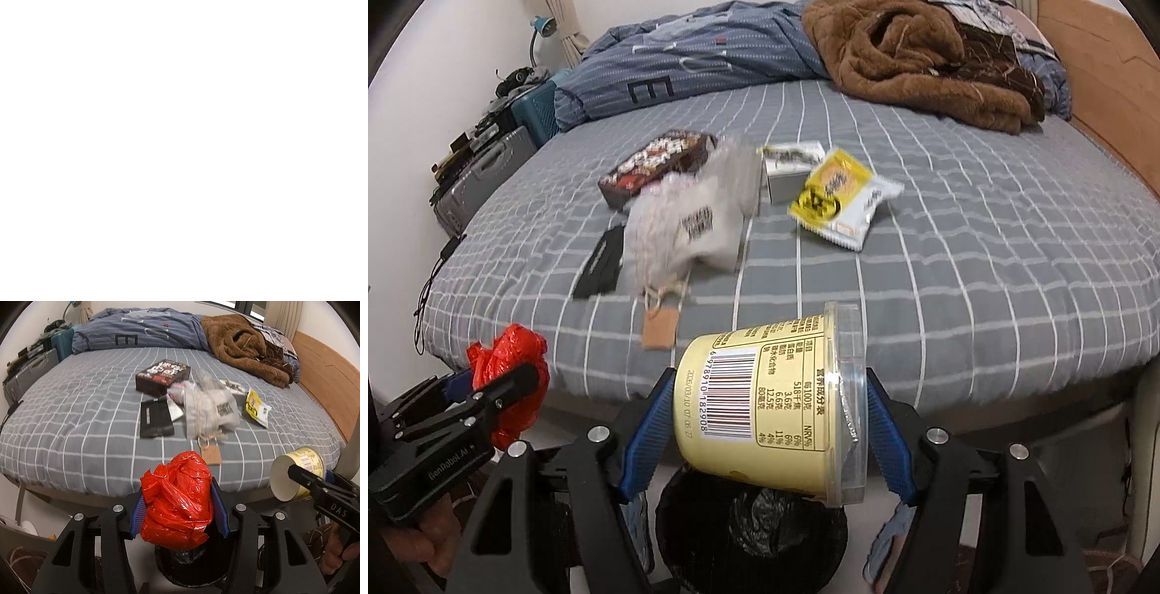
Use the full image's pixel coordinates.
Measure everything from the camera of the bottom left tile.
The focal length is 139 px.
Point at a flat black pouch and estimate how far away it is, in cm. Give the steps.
Position in the image: (155, 418)
Edge pixels: (140, 418), (170, 415)
Apparent span = sqrt((170 - 140)**2 + (418 - 415)**2) = 30 px
Physical span ~ 5.8 cm
Depth = focal length * physical span / apparent span = 139 * 5.8 / 30 = 26.9 cm
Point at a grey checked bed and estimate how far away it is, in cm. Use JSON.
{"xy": [67, 418], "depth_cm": 23.9}
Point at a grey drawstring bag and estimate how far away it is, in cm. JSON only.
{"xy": [212, 411], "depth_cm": 23.6}
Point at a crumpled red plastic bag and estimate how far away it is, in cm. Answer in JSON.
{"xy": [177, 501], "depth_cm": 9.1}
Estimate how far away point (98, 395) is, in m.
0.294
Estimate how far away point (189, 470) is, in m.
0.107
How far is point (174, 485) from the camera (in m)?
0.103
